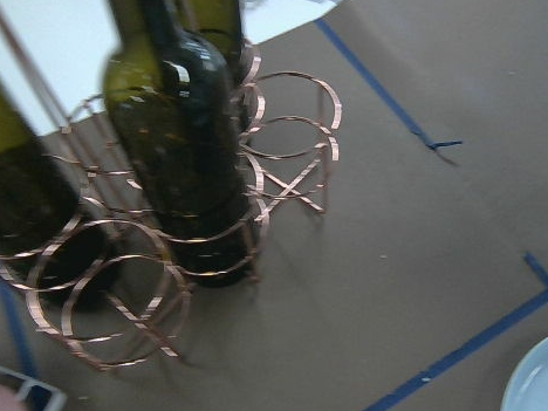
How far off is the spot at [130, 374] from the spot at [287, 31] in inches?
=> 15.9 inches.
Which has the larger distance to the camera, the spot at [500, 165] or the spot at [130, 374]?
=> The spot at [500, 165].
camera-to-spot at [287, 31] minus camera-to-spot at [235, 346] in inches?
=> 7.2 inches.
